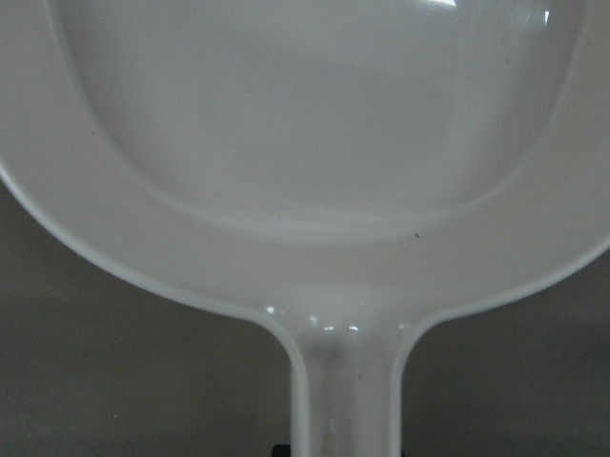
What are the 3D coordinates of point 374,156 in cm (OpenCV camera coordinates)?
(2.7, -3.0, 17.6)

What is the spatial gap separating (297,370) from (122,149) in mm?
102

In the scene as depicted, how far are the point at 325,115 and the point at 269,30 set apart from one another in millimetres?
38

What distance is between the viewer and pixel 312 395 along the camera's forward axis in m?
0.13

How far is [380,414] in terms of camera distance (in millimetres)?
131

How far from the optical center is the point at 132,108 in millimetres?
166

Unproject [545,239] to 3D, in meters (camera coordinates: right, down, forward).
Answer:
(0.077, 0.003, 0.142)

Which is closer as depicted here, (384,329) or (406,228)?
(384,329)

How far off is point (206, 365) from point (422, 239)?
10.9 cm

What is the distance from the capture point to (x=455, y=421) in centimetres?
21.6

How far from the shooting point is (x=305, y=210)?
0.577 ft

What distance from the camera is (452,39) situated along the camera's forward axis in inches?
6.86

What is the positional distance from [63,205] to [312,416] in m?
0.09

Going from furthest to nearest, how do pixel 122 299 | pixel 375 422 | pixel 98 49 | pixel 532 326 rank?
pixel 532 326 > pixel 122 299 > pixel 98 49 > pixel 375 422

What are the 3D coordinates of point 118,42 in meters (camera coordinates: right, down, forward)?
(-0.069, -0.070, 0.163)

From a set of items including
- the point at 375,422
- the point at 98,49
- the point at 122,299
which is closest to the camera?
the point at 375,422

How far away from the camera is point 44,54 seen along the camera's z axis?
0.15m

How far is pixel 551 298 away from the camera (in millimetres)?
209

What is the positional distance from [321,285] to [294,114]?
6.9cm

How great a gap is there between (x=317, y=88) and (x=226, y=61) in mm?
36

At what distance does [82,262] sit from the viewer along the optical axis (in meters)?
0.18

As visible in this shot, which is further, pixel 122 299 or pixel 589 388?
pixel 589 388

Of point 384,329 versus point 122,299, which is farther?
point 122,299
